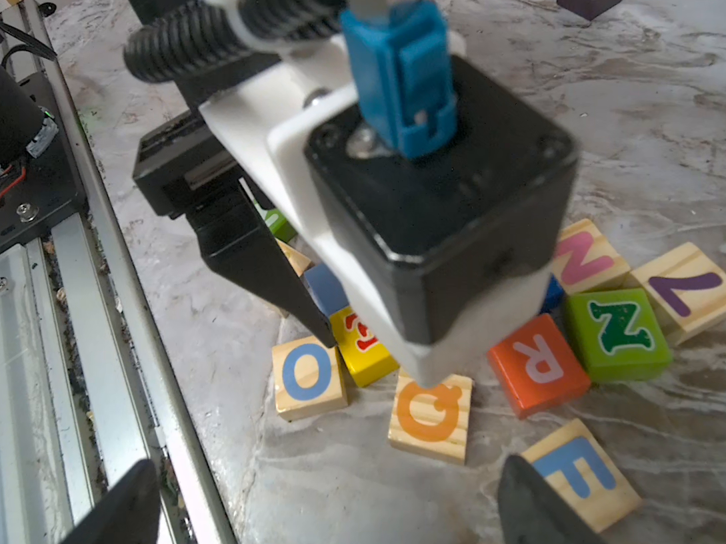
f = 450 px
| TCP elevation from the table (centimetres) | 10.0 |
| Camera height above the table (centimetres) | 20.4 |
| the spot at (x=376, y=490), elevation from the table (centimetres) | 0.0 |
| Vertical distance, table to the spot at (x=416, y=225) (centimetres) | 15.6 |
